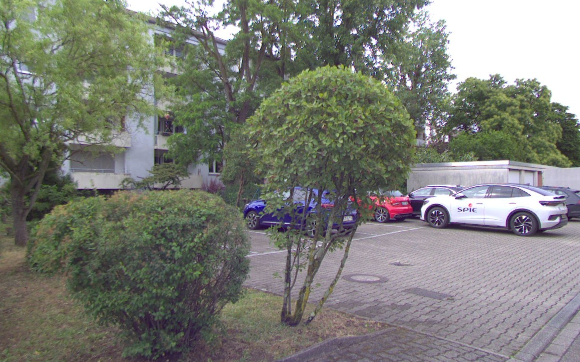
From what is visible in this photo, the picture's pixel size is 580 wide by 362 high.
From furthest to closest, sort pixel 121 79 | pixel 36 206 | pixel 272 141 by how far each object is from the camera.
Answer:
pixel 36 206
pixel 121 79
pixel 272 141

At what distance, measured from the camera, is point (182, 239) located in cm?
1151

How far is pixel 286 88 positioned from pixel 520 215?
11965 mm

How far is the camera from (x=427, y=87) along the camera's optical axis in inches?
1744

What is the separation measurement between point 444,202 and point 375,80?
12117mm

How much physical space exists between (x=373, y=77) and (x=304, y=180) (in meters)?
1.16

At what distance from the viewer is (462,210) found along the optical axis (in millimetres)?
14749

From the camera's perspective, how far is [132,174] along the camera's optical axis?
3031 centimetres

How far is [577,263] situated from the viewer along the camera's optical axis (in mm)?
8531

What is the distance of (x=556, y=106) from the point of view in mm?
53192

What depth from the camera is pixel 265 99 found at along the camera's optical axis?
4432 millimetres

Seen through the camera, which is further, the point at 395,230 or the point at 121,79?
the point at 395,230

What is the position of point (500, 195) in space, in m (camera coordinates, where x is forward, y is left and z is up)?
(13.97, -6.72, -0.43)

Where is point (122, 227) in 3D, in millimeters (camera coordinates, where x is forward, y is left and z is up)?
(3130, 1222, -329)

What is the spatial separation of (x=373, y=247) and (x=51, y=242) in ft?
28.4

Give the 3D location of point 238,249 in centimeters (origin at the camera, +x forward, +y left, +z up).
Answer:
(1013, 121, -155)

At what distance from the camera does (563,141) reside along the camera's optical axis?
178 feet

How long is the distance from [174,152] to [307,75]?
19.5m

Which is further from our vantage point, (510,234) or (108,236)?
(510,234)

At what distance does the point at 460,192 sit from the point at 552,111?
46.1m

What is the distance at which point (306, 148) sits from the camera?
4.22 m

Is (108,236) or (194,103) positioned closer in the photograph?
(108,236)

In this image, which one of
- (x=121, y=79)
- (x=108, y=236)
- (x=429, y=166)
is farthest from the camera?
(x=429, y=166)
